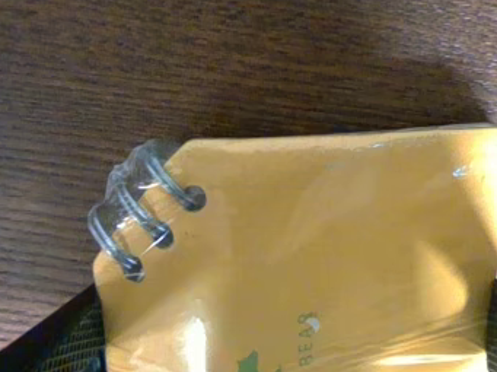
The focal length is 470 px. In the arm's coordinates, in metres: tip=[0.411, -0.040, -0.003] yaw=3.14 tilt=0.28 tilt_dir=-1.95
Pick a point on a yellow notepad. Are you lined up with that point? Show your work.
Yellow notepad: at (315, 291)
Going straight down, the gripper lands at: (305, 302)
Offset right in the image ≈ 0.002 m
Offset up in the image ≈ 0.007 m
Image right, in the arm's axes = (cos(yaw), sin(yaw)) = (cos(3.14), sin(3.14)) = (-1.000, 0.002)
Image up, in the arm's axes = (-sin(yaw), cos(yaw)) = (-0.002, -1.000)
Move = offset right × image right + offset up × image up = 0.002 × (-1.000, 0.002) + 0.007 × (-0.002, -1.000) = (-0.002, -0.007) m
Goal = tip + move = (0.411, -0.040) + (-0.002, -0.007) = (0.409, -0.047) m
Length of the move = √((-0.002)² + (-0.007)²) = 0.007 m
Lined up (within 0.02 m)? 0.007 < 0.02, so yes
